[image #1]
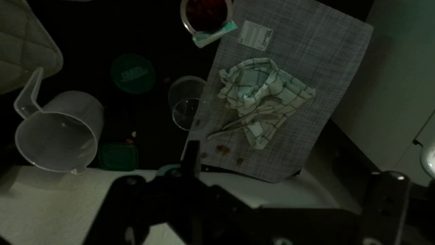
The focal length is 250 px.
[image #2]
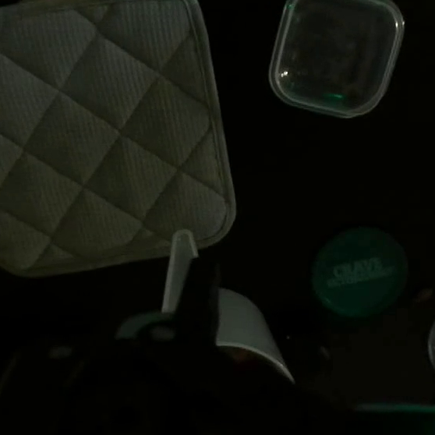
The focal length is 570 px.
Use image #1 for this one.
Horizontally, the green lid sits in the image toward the left.
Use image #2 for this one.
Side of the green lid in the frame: right.
